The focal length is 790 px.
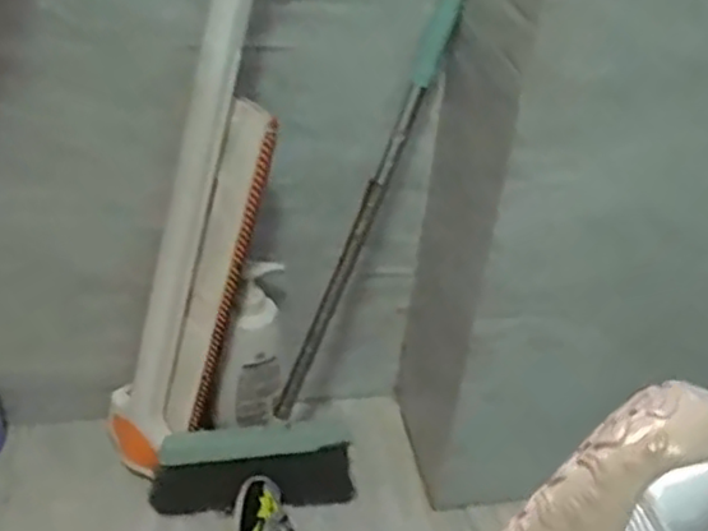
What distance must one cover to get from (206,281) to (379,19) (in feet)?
1.11

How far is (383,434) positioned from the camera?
1.06 m

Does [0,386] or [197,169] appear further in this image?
[0,386]

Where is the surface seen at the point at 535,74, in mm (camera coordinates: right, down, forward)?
(149, -157, 662)

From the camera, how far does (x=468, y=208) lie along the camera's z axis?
85.0 cm

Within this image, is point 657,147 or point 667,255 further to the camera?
point 667,255

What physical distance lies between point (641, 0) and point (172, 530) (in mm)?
745

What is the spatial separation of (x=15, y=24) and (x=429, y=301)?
0.57m

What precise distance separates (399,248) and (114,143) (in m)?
0.37

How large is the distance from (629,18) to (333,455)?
58.5 centimetres

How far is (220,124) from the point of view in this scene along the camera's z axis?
78.5 centimetres

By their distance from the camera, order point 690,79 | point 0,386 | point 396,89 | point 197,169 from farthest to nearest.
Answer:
1. point 0,386
2. point 396,89
3. point 197,169
4. point 690,79

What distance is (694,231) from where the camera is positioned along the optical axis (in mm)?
814

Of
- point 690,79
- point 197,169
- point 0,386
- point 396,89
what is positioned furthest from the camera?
point 0,386

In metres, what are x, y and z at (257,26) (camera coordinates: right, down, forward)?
(-0.099, -0.241, 0.802)

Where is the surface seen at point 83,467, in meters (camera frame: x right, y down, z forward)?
(-0.345, 0.258, 0.982)

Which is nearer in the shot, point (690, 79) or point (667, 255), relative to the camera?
point (690, 79)

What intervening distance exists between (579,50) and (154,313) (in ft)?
1.77

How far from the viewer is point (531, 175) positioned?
0.73 meters

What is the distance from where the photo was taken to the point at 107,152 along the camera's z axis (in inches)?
34.67

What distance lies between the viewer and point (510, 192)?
2.419 feet

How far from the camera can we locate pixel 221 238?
0.85m

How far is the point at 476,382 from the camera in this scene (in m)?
0.86
